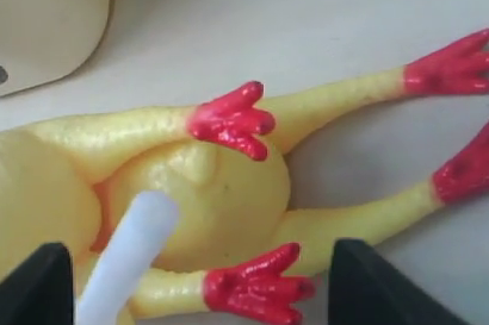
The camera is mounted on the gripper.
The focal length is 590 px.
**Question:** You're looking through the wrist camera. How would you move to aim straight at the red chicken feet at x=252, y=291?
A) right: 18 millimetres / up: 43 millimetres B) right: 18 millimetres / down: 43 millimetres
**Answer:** B

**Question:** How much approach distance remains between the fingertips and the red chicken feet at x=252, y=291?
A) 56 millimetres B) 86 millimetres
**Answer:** A

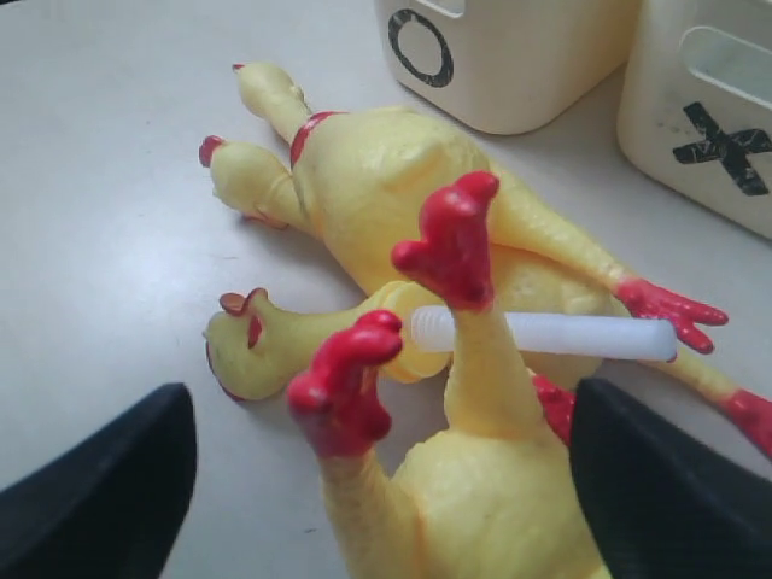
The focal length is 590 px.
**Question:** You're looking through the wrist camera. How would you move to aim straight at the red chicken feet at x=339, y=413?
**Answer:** Left: 8 millimetres / up: 9 millimetres

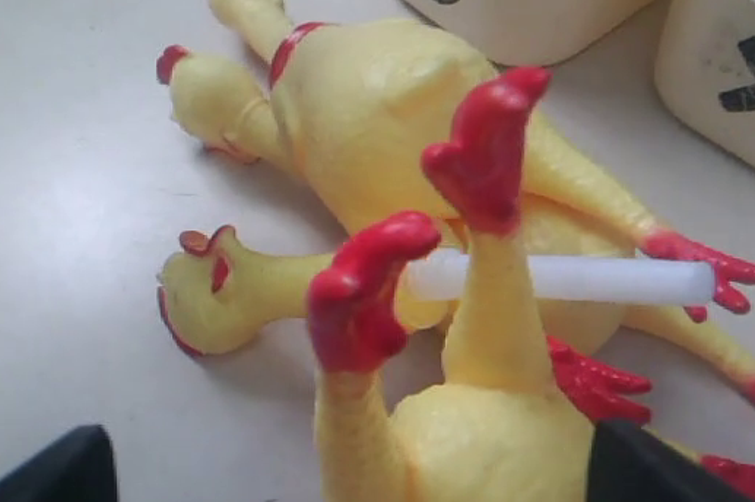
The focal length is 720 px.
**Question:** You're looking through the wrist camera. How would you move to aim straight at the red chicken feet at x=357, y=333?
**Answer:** Right: 2 millimetres / up: 19 millimetres

